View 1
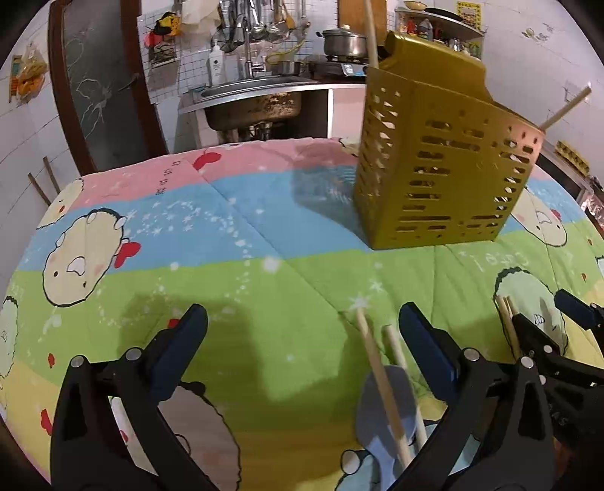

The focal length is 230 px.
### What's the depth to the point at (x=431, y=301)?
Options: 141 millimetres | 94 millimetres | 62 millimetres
141 millimetres

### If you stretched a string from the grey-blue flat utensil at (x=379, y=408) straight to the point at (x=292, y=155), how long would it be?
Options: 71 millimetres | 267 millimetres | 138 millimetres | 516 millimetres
267 millimetres

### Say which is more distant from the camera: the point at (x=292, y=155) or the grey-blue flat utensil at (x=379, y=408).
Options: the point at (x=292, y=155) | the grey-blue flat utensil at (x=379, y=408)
the point at (x=292, y=155)

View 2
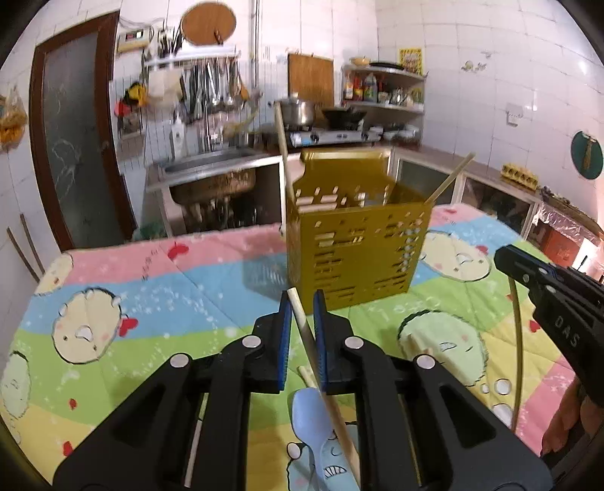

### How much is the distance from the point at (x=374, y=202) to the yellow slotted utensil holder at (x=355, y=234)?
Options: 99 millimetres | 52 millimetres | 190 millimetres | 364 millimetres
99 millimetres

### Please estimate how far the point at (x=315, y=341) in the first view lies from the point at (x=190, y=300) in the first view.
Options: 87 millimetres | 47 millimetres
87 millimetres

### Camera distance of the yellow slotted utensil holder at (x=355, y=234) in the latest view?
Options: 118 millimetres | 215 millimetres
215 millimetres

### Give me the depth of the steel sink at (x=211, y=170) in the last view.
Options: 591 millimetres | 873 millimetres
873 millimetres

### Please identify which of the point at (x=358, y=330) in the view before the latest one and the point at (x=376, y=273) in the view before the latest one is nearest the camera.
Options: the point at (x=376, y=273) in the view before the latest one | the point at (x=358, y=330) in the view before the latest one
the point at (x=358, y=330) in the view before the latest one

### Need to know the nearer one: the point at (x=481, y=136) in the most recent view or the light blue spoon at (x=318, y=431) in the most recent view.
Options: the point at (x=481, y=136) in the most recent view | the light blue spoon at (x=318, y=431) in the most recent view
the light blue spoon at (x=318, y=431) in the most recent view

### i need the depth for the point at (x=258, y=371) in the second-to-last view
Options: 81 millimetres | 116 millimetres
116 millimetres

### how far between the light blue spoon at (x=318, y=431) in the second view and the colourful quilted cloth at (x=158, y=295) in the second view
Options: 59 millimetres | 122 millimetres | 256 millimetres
256 millimetres

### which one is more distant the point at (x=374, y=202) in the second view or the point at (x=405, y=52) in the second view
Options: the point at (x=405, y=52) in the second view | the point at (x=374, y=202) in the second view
the point at (x=405, y=52) in the second view

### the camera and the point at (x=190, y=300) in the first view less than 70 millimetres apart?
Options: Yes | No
No

